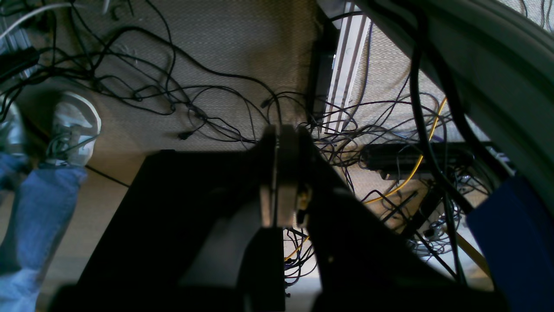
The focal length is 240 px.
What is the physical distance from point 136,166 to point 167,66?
1.476 ft

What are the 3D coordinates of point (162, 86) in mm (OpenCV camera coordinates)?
(-347, -208, 680)

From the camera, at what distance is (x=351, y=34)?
58.7 cm

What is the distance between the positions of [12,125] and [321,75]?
925 mm

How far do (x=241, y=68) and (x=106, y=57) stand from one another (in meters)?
0.364

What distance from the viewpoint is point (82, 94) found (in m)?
0.695

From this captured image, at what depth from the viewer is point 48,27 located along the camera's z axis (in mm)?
582

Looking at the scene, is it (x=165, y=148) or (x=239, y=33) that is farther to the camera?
(x=165, y=148)

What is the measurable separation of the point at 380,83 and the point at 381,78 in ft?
0.050

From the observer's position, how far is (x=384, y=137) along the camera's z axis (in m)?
0.801

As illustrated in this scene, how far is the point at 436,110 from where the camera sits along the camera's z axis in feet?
2.393

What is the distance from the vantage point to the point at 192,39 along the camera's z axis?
0.599 meters

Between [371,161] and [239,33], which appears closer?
[239,33]

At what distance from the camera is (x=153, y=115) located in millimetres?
743

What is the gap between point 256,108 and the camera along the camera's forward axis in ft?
2.373

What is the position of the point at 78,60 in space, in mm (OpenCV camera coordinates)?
(-555, -267, 634)

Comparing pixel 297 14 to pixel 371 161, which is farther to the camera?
pixel 371 161

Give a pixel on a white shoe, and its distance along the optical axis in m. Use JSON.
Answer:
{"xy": [73, 129], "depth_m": 0.695}
